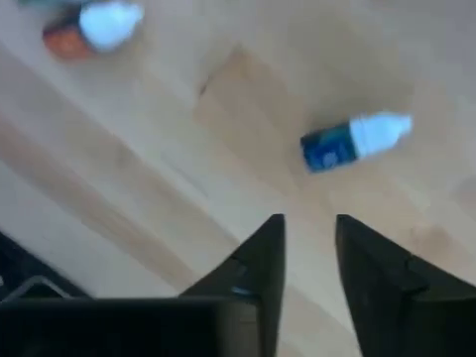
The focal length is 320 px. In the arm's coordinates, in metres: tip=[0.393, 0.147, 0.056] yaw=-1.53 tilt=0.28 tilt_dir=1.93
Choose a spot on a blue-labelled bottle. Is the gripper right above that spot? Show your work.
Blue-labelled bottle: pixel (339, 145)
Spot straight below the gripper: (339, 164)
Error right in the picture ≈ 0.001 m
Error up in the picture ≈ 0.015 m
Picture right, in the arm's axes = (cos(yaw), sin(yaw)) = (cos(-1.53), sin(-1.53)) = (0.041, -0.999)
Picture up, in the arm's axes = (-sin(yaw), cos(yaw)) = (0.999, 0.041)
Move = error right × picture right + error up × picture up = 0.001 × (0.041, -0.999) + 0.015 × (0.999, 0.041) = (0.015, 0.000) m
Goal = tip + move = (0.393, 0.147) + (0.015, 0.000) = (0.408, 0.147) m
Distance to move = √(0.015² + 0.000²) = 0.015 m
Lined up (within 0.02 m)? 0.015 < 0.02, so yes
